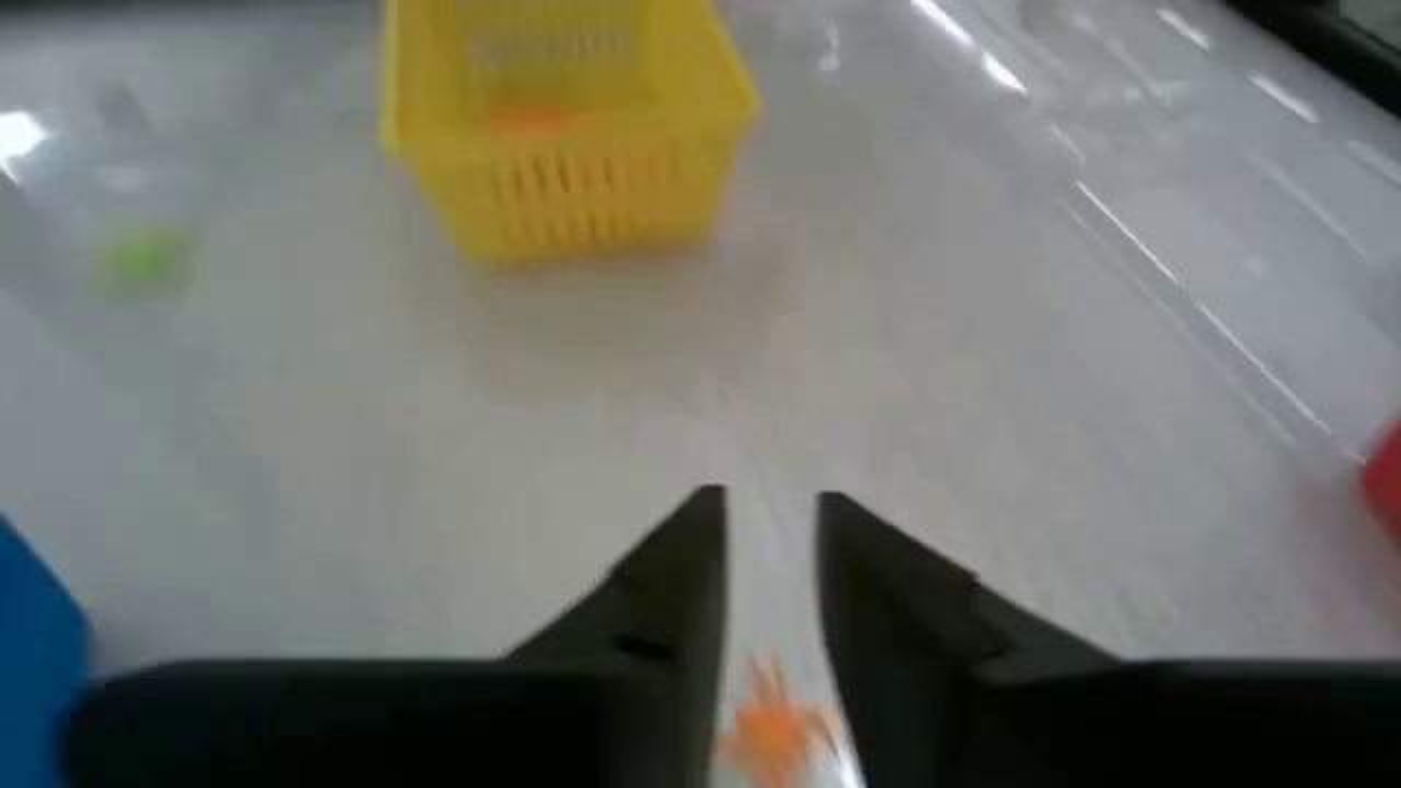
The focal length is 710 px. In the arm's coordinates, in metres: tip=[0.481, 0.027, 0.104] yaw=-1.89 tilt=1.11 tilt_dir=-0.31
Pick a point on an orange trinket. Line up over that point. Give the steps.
Orange trinket: at (771, 725)
Going straight down, the gripper lands at: (764, 707)
Gap right in the picture ≈ 0.001 m
Gap up in the picture ≈ -0.004 m
Picture right, in the arm's axes = (cos(yaw), sin(yaw)) = (cos(-1.89), sin(-1.89)) = (-0.314, -0.949)
Picture up, in the arm's axes = (-sin(yaw), cos(yaw)) = (0.949, -0.314)
Move = gap right × picture right + gap up × picture up = 0.001 × (-0.314, -0.949) + (-0.004) × (0.949, -0.314) = (-0.004, 0.000) m
Target = tip + move = (0.481, 0.027) + (-0.004, 0.000) = (0.477, 0.027) m
Distance to move = √((-0.004)² + 0.000²) = 0.004 m
Lined up to begin with (within 0.02 m)? 0.004 < 0.02, so yes
